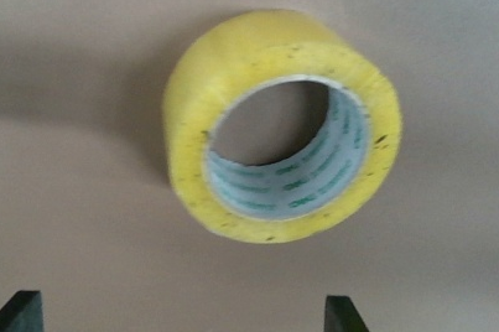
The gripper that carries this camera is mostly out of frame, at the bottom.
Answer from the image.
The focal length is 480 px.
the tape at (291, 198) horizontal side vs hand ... right
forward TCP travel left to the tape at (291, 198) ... 9.7 centimetres
